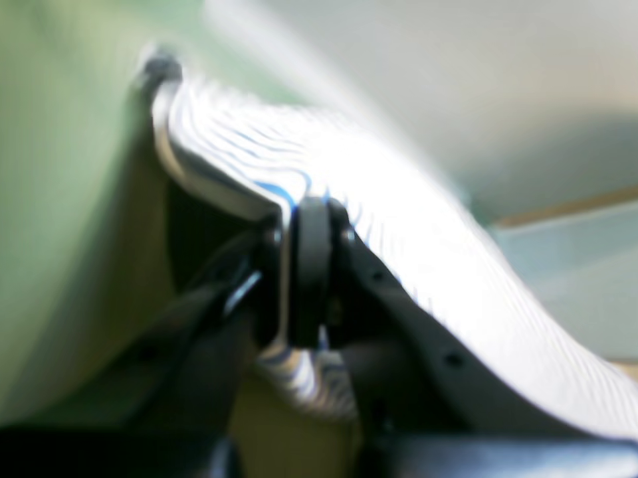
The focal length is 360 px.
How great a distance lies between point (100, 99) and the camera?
0.970ft

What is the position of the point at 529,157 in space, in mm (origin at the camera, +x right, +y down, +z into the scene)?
(315, -122, 562)

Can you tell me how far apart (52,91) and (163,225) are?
135 millimetres

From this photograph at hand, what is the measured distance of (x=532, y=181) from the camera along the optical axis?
0.603m

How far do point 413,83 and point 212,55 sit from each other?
0.830 ft

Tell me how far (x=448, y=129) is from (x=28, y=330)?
1.745 feet

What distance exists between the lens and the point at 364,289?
8.4 centimetres

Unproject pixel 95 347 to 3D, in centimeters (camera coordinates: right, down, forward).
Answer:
(-15.4, 7.5, 23.8)

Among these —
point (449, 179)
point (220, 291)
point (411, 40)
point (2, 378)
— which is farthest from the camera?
point (449, 179)

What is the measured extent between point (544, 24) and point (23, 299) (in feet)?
1.766

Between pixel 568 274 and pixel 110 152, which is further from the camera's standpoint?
pixel 568 274

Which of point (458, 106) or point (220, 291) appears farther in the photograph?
point (458, 106)

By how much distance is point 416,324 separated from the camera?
0.073 metres

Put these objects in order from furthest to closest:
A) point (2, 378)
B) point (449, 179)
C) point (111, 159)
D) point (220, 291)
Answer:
point (449, 179)
point (111, 159)
point (2, 378)
point (220, 291)

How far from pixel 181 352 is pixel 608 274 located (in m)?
0.706

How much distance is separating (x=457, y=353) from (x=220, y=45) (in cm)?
43.4

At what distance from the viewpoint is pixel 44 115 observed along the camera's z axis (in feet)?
0.864

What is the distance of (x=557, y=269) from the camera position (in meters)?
0.637

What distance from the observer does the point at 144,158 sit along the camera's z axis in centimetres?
30.3

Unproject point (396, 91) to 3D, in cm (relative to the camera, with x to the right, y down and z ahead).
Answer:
(10.2, -19.6, 49.0)

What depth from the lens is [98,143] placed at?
0.282 m

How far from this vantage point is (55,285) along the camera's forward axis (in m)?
0.232

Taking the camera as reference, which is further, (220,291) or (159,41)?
(159,41)
